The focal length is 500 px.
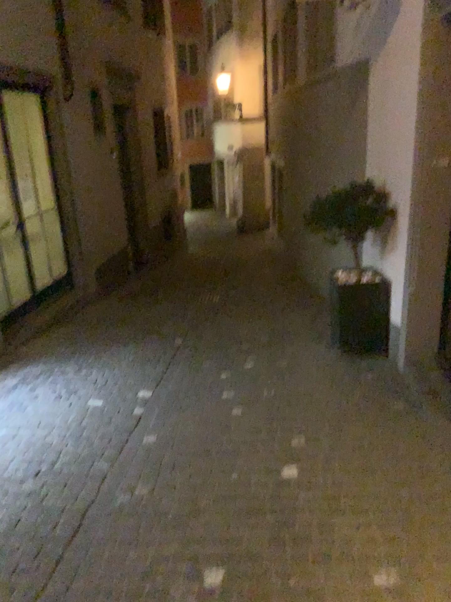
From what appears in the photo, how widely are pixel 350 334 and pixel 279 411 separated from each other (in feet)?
3.66

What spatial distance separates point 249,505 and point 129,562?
0.64 meters

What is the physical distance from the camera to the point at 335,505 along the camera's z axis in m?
2.48

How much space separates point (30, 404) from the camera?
12.1 ft

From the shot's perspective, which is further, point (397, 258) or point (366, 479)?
point (397, 258)

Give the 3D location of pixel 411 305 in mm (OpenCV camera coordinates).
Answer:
(1353, 82, 3625)

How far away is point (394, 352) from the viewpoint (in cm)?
385

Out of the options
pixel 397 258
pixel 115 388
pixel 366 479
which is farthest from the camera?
pixel 115 388

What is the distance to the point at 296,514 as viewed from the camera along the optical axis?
2412 mm

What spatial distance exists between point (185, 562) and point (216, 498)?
17.8 inches

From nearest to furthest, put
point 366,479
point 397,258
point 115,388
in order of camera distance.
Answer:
point 366,479 < point 397,258 < point 115,388

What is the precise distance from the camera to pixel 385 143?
13.3 ft

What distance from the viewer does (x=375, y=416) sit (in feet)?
11.2

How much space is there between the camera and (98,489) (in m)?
2.75

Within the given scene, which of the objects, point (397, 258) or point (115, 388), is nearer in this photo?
point (397, 258)

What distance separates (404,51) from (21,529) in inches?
151

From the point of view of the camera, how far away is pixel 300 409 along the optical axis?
3660 millimetres

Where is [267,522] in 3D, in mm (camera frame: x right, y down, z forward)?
(205, 1076, 2365)

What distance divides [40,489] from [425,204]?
9.82 ft

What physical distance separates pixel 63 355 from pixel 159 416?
1425 mm

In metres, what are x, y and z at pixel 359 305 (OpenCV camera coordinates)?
(1.16, 0.10, 4.30)

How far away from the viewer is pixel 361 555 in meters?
2.12
